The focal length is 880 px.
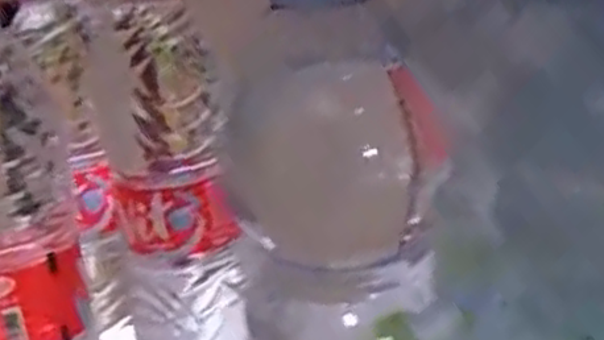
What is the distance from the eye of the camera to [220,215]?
0.403m

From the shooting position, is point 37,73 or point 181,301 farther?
point 181,301

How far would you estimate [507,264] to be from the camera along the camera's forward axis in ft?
0.856

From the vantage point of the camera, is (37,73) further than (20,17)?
No

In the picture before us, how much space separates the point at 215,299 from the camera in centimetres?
42.9

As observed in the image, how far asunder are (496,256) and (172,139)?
0.160 meters

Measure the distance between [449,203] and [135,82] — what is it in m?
0.239

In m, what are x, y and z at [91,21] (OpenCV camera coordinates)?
(-0.114, -0.080, 0.476)

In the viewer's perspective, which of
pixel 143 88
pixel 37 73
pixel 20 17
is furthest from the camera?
pixel 143 88

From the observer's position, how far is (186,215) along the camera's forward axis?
401mm

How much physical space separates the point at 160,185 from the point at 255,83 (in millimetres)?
151

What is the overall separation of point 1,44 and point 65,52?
141 millimetres

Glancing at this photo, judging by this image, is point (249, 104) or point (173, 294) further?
point (173, 294)

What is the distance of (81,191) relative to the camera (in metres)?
0.442

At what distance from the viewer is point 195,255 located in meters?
0.412

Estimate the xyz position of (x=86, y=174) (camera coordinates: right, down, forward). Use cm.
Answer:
(-10.7, 0.2, 43.6)

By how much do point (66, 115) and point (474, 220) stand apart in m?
0.228

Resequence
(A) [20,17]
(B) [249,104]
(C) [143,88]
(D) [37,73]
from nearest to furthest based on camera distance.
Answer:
1. (B) [249,104]
2. (D) [37,73]
3. (A) [20,17]
4. (C) [143,88]

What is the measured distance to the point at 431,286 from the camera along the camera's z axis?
0.268m

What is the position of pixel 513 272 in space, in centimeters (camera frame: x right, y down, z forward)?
(6.3, 3.0, 26.2)

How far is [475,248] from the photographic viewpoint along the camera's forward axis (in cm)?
26.0

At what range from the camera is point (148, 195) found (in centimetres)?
39.6

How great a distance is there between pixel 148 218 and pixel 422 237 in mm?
176
